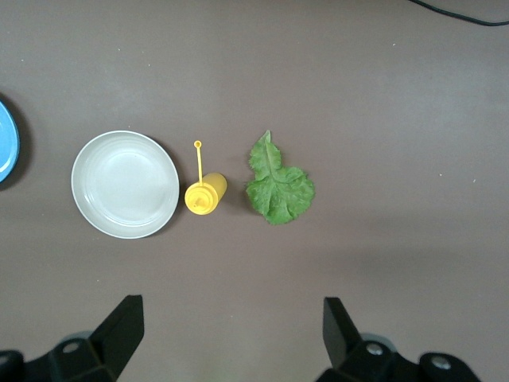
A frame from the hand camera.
Q: If this photo were flipped vertically, top to bottom, would the yellow plastic squeeze bottle located at (x=203, y=195) be on the right or left side of the lettuce?
A: left
Q: Would the claim 'the yellow plastic squeeze bottle located at (x=203, y=195) sits to the left of the lettuce from the camera's view' be accurate?
A: yes
